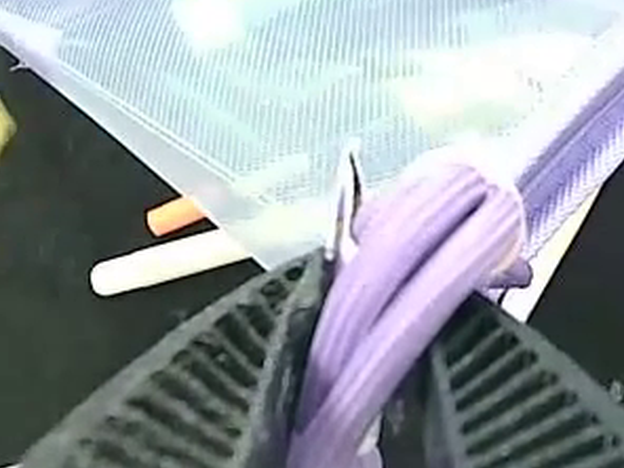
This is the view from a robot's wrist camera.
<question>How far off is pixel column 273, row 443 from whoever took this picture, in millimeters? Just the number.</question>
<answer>110</answer>
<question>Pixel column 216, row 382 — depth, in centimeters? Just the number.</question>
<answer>10.8</answer>
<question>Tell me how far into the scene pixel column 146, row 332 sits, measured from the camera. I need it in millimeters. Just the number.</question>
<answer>340</answer>
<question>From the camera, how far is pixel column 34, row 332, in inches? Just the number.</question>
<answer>13.4</answer>
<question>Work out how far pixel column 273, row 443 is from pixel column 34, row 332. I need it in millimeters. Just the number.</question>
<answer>247</answer>
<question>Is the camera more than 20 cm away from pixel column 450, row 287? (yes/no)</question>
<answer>No.</answer>
